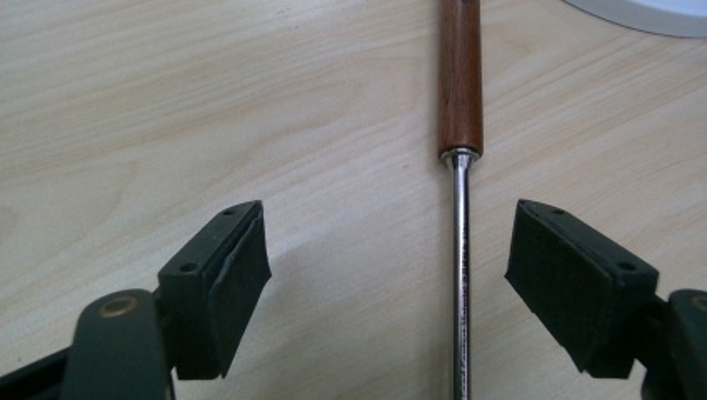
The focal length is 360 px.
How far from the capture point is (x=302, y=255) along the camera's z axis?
13.2 centimetres

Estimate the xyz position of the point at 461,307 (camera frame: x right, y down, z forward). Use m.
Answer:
(0.037, 0.037, 0.123)

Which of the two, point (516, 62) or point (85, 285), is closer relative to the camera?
point (85, 285)

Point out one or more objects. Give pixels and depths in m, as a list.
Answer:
- shaft (459, 250): 0.129 m

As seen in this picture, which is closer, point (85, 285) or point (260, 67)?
point (85, 285)

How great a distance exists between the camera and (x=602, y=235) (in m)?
0.076

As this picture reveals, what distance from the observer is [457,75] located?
14.4 cm

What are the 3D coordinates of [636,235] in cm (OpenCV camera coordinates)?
(11.4, 1.4, 14.4)

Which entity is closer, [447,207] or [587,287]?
[587,287]

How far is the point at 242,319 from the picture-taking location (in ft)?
0.269

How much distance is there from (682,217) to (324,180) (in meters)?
0.148

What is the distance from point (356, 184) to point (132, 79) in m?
0.103

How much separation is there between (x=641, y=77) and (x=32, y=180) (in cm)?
26.2

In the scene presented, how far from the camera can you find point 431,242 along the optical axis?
0.451 feet

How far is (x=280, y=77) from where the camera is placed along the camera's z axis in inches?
6.08

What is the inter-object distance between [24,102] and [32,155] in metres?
0.024

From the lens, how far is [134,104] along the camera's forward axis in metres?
0.145

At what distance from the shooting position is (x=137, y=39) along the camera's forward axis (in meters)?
0.155
